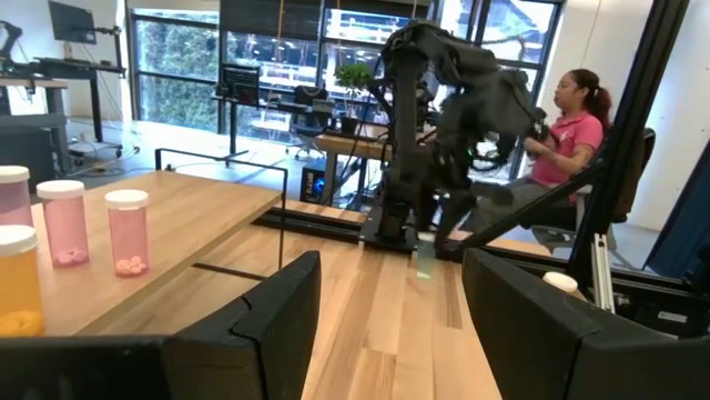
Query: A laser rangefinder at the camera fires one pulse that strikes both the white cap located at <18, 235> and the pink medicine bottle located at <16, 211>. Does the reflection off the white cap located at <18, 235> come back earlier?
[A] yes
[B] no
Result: A
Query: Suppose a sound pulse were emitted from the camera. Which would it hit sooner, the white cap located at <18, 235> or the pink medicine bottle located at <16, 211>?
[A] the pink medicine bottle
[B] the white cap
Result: B
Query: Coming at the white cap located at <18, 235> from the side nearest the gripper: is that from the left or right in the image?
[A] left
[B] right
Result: B
